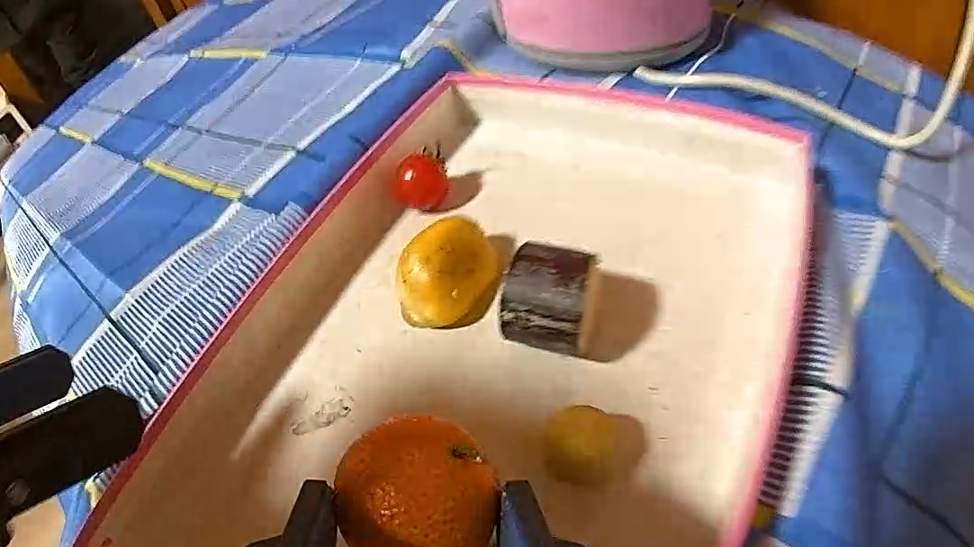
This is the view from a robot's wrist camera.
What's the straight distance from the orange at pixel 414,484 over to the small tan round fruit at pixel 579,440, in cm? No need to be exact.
Roughly 6 centimetres in a straight line.
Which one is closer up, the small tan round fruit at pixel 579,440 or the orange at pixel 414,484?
Going with the orange.
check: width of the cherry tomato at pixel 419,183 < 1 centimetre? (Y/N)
N
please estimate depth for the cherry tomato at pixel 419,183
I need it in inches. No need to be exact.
It's roughly 9 inches from the lens.
